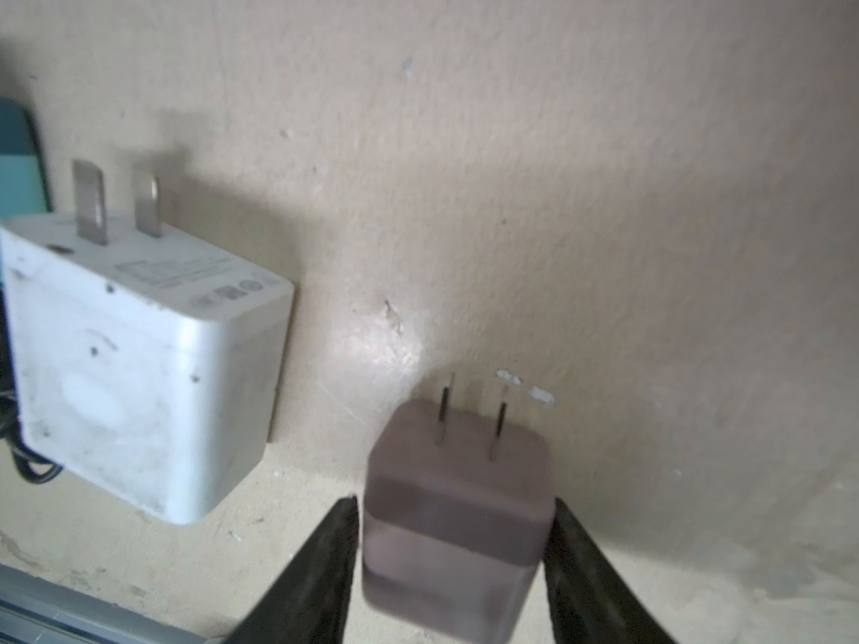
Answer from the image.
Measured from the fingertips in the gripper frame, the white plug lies 6 cm left, 5 cm up and 0 cm forward.
